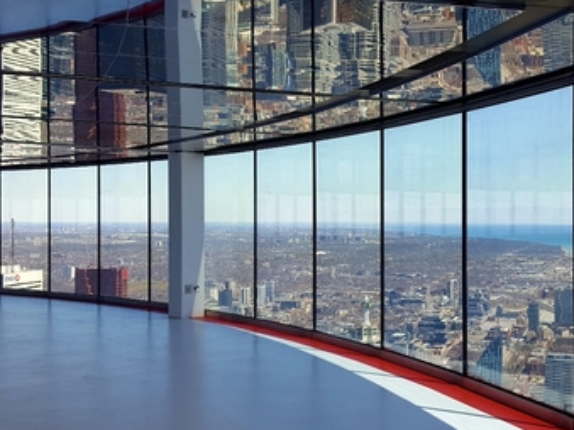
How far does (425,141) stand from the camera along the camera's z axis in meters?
13.2

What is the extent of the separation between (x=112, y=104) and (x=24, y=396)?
4.31 meters

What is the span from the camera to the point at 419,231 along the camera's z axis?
12.9 m

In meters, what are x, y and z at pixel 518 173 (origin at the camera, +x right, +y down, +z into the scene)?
(3.18, -0.57, 10.79)

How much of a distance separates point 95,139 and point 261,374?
736 centimetres

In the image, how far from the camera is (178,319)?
720 inches

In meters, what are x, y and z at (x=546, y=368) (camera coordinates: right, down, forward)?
(3.09, 1.84, 9.37)

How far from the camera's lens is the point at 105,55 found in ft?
29.8

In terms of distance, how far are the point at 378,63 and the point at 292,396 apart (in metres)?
4.31

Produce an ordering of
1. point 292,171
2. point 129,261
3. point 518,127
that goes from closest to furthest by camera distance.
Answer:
point 518,127, point 292,171, point 129,261

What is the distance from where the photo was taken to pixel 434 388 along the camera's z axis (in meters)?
10.8

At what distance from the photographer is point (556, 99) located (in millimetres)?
9898

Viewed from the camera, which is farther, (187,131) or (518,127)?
(187,131)

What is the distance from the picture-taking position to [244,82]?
10.2 m

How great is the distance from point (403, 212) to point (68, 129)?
6484 millimetres

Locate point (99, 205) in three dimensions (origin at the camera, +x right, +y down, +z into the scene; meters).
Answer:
(-4.96, -0.25, 22.20)

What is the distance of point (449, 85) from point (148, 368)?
6.17m

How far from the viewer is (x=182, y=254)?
59.3ft

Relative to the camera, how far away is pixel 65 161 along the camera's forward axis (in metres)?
22.9

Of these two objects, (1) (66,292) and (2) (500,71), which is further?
(1) (66,292)

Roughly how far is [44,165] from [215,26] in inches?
644

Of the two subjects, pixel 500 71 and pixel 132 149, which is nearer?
pixel 500 71

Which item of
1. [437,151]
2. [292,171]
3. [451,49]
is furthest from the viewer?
[292,171]
